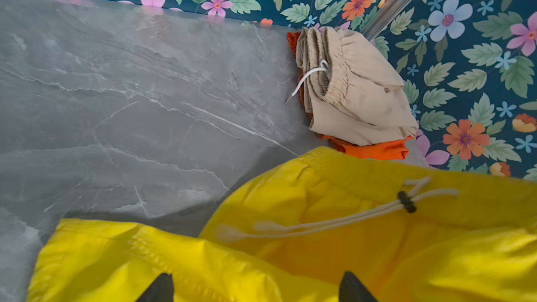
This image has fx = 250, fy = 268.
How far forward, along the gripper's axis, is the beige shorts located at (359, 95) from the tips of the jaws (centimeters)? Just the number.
37.4
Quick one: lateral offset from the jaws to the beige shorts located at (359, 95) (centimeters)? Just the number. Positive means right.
18.9
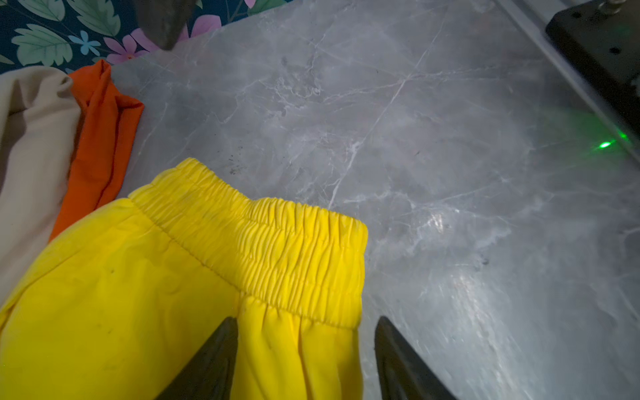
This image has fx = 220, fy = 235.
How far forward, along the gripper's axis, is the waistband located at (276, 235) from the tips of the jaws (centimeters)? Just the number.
3.6
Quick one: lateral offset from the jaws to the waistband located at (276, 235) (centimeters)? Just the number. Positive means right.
-1.5
